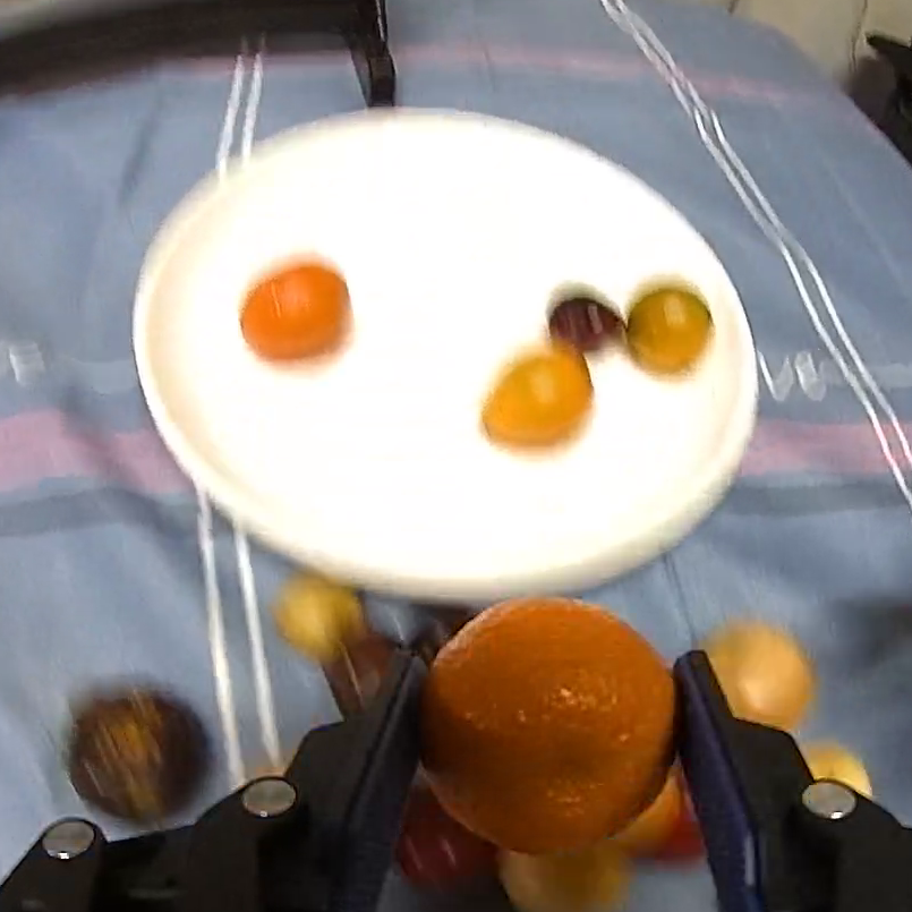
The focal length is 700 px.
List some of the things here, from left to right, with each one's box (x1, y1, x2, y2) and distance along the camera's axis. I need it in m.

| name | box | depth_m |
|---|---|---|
| dark purple fruit | [66, 688, 207, 824] | 0.165 |
| white plate | [134, 110, 757, 603] | 0.318 |
| yellow orange fruit | [272, 573, 365, 664] | 0.204 |
| dark purple fruit | [324, 630, 400, 716] | 0.182 |
| yellow orange fruit | [480, 342, 594, 449] | 0.244 |
| dark purple fruit | [548, 291, 627, 353] | 0.281 |
| yellow orange fruit | [701, 621, 816, 731] | 0.218 |
| yellow orange fruit | [801, 741, 873, 798] | 0.210 |

